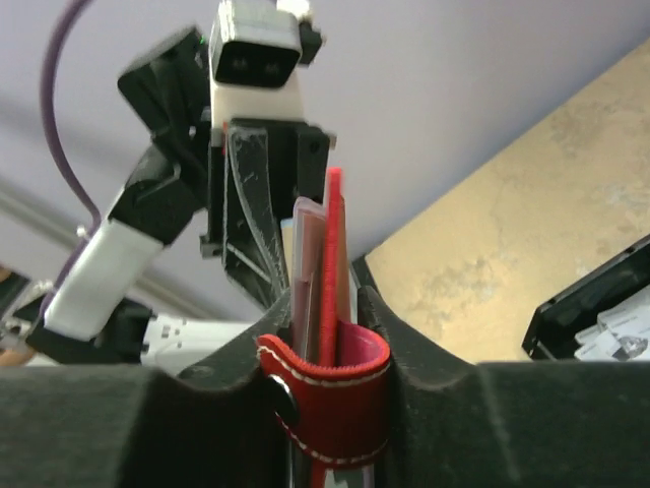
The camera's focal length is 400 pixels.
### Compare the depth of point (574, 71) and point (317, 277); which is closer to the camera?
point (317, 277)

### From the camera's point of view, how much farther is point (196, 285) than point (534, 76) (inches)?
5.3 in

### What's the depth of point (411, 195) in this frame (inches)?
30.6 in

